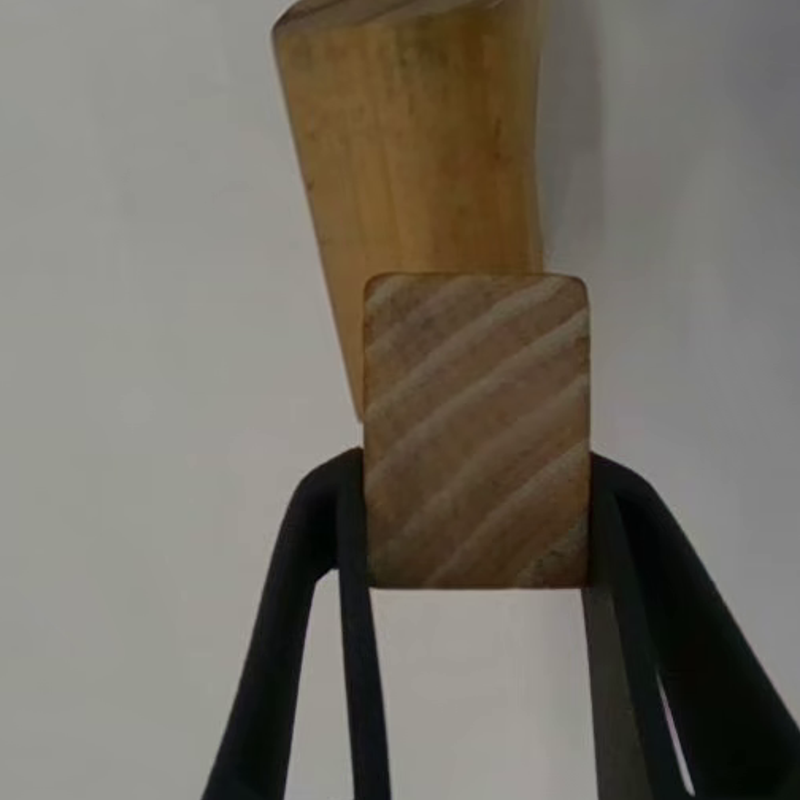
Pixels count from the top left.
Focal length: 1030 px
point-to-point distance the arched block seen at (x=413, y=137)–the rectangular block seen at (x=475, y=423) (meters)	0.040
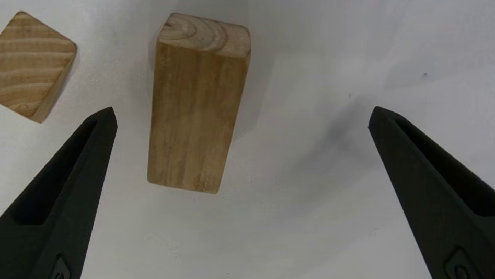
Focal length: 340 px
point-to-point distance the oblong block seen at (x=197, y=107)–the wedge seen at (x=22, y=66) (meters)	0.072
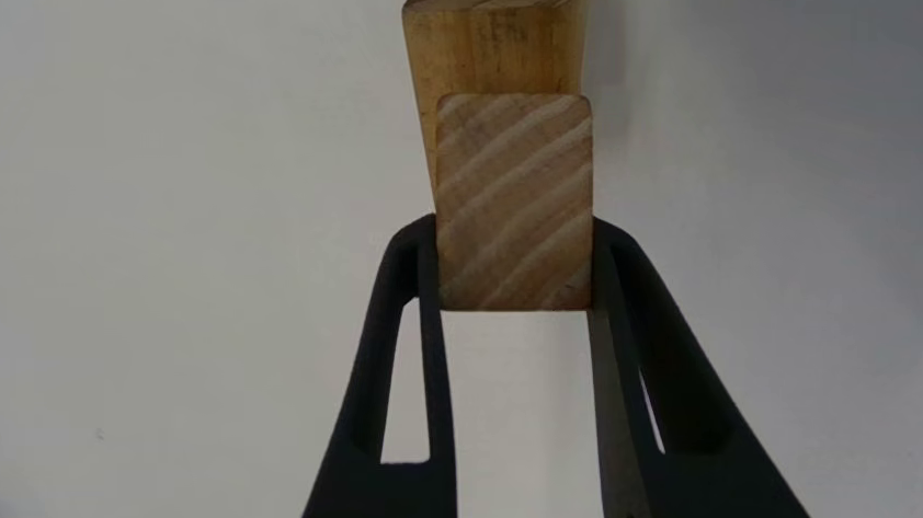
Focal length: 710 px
point-to-point distance the arched block seen at (x=489, y=32)–the rectangular block seen at (x=513, y=195) (meters)	0.033
